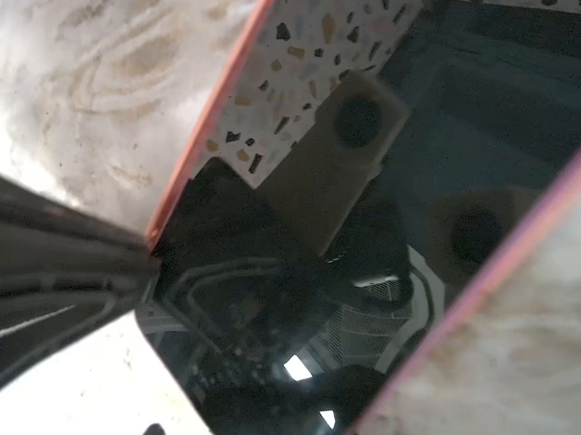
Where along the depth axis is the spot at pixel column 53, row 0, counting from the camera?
12.9 centimeters.

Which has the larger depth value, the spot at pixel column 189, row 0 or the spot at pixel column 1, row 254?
The spot at pixel column 189, row 0.

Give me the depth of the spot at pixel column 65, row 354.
13.9 centimeters.

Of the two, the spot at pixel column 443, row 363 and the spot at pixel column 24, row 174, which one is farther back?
The spot at pixel column 24, row 174.

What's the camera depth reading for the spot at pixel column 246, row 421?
8.8 centimeters.

